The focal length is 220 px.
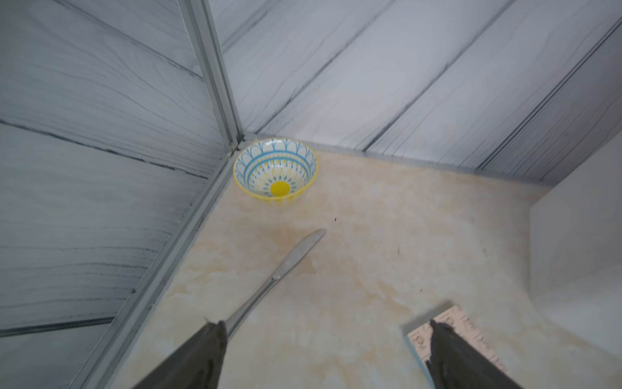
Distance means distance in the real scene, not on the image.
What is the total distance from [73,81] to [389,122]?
42.3 cm

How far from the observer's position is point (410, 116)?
0.386 meters

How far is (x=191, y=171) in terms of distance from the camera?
369mm

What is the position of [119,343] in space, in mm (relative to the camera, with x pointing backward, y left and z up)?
(-228, 207, -138)

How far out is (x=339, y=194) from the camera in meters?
0.356

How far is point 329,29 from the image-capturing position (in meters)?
0.316

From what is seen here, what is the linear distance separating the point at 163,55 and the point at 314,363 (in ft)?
1.342

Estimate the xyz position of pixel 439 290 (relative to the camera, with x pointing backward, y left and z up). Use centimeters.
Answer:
(-27.0, -15.2, -10.1)

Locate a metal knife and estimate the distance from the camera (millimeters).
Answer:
(292, 256), 288 millimeters

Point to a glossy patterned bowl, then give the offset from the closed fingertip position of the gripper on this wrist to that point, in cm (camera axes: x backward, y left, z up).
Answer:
(275, 170), offset (-27.5, 6.8, 10.2)

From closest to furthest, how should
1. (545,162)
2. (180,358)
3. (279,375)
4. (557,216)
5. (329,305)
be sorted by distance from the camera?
1. (180,358)
2. (279,375)
3. (329,305)
4. (557,216)
5. (545,162)

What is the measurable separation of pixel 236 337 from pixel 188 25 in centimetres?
38.3

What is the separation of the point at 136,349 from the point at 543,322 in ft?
1.483

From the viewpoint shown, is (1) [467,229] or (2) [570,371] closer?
(2) [570,371]

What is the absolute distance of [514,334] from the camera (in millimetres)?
243

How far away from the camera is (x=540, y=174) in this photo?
1.332 ft

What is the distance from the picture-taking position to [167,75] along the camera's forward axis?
0.311m

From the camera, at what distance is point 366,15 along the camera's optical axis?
0.298m

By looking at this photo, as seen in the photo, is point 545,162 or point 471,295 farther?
point 545,162
